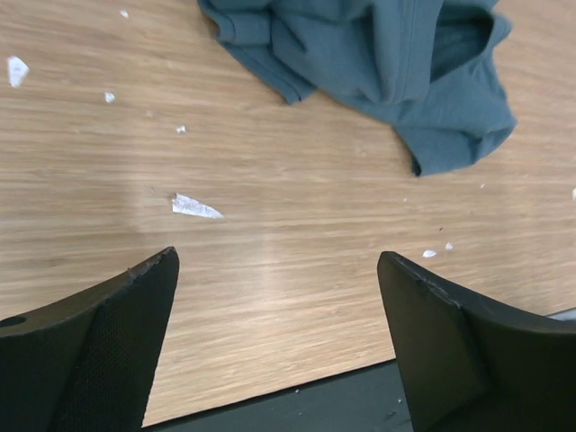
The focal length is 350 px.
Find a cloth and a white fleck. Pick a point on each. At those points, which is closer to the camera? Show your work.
Cloth: at (407, 62), depth ≈ 24.3 cm
White fleck: at (19, 69), depth ≈ 19.7 cm
Compare the depths: 19.7 < 24.3
Answer: white fleck
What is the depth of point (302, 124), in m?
0.278
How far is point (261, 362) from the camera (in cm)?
26.5
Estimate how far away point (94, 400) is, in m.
0.082
